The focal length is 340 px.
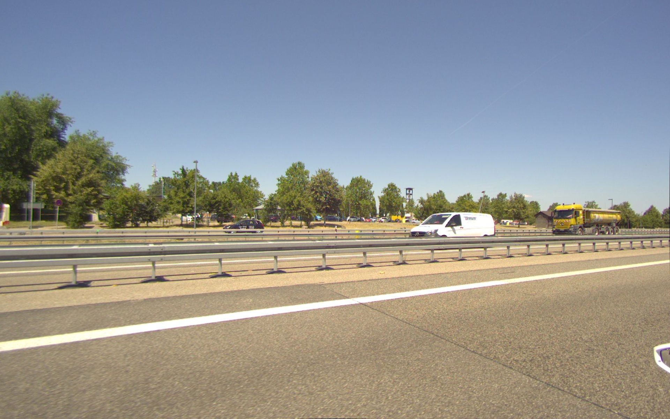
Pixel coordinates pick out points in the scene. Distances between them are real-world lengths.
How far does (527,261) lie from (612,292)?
4.18 m

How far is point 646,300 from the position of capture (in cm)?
633

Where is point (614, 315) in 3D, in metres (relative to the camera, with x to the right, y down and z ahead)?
(4.25, 1.52, 5.27)

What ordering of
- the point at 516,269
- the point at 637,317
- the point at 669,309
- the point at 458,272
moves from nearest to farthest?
the point at 637,317 < the point at 669,309 < the point at 458,272 < the point at 516,269

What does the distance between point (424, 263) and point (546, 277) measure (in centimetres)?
310

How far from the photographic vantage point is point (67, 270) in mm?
7751

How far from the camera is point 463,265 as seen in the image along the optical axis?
32.0ft

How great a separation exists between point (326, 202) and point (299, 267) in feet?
131

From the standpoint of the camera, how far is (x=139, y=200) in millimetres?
38425

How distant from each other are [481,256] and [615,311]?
6.68 meters

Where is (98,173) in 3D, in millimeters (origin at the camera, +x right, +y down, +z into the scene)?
(-26881, -4134, 38710)

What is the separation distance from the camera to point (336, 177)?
50.3 meters

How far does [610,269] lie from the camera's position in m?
9.69

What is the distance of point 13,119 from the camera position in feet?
161

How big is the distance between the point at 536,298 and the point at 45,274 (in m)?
9.85

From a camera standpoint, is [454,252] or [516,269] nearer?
[516,269]

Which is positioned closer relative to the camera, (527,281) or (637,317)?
(637,317)

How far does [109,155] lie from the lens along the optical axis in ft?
213

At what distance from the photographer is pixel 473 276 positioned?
312 inches

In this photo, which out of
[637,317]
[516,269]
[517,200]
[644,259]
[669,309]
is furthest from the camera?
[517,200]

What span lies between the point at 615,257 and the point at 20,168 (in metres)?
70.5

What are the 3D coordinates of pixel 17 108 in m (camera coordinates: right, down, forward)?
(-46.33, -14.40, 49.71)
